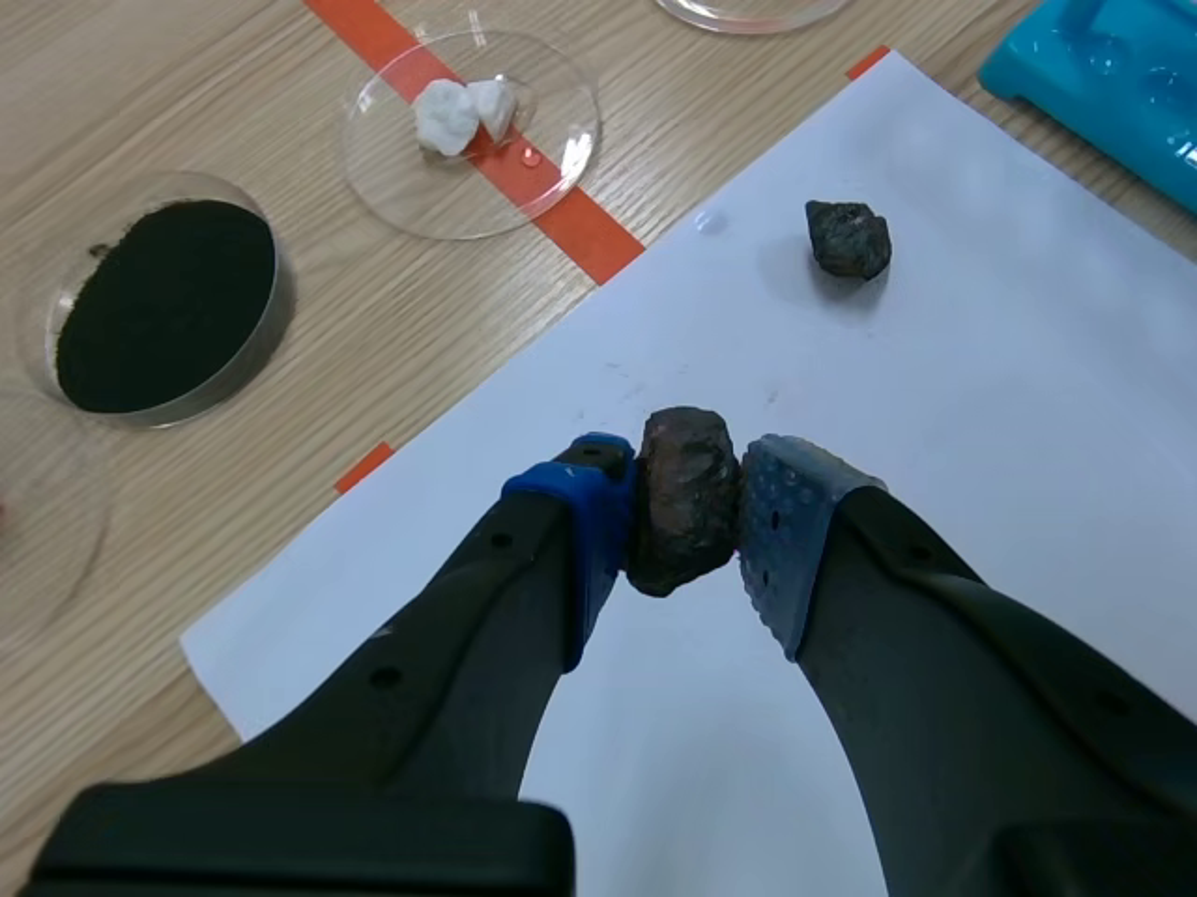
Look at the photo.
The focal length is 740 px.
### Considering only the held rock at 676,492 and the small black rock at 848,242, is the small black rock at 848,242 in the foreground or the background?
the background

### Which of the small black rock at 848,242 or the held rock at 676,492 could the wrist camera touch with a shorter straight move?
the held rock

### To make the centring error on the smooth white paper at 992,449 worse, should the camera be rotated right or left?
left

